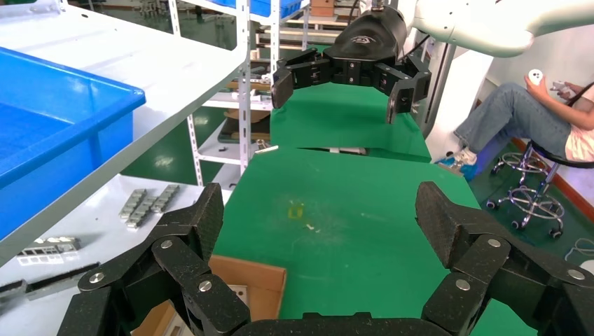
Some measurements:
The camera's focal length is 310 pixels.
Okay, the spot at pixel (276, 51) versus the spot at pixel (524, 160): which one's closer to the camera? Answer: The spot at pixel (276, 51)
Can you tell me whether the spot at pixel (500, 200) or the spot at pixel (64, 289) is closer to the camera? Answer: The spot at pixel (64, 289)
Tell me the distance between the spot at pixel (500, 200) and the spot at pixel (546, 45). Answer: 5.0 ft
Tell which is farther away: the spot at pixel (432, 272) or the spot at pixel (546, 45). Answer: The spot at pixel (546, 45)
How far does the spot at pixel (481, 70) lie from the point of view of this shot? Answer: 5.3 ft
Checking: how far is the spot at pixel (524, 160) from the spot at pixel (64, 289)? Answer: 8.9 ft
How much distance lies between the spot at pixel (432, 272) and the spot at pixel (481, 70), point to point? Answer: 4.9 ft
